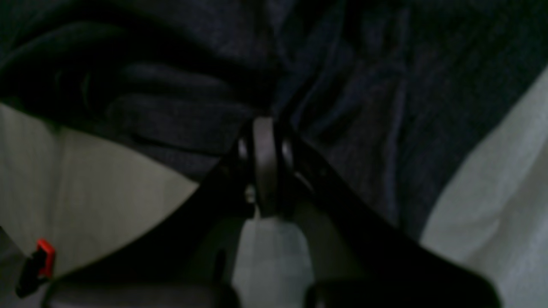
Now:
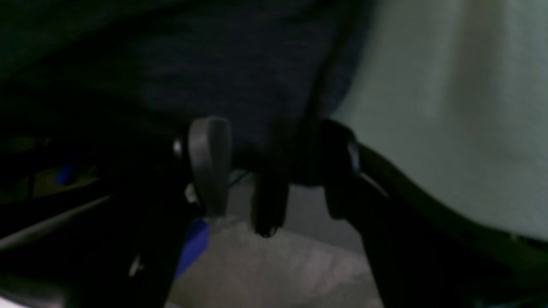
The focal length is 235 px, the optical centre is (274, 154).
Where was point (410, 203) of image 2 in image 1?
on the gripper
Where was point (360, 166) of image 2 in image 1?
on the gripper
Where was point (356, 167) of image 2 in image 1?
on the gripper
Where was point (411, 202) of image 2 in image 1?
on the gripper
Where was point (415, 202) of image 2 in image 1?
on the gripper
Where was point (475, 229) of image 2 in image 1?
on the gripper
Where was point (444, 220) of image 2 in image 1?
on the gripper
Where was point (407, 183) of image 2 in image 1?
on the gripper
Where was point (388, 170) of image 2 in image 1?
on the gripper
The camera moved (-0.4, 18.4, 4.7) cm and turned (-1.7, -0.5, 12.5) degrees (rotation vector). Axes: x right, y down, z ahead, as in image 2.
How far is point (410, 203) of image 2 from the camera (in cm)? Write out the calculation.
Match in image 1: it moves with the camera, so can't triangulate
Estimated depth: about 6.1 cm
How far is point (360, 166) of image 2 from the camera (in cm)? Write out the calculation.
Match in image 1: it moves with the camera, so can't triangulate
Estimated depth: about 7.8 cm
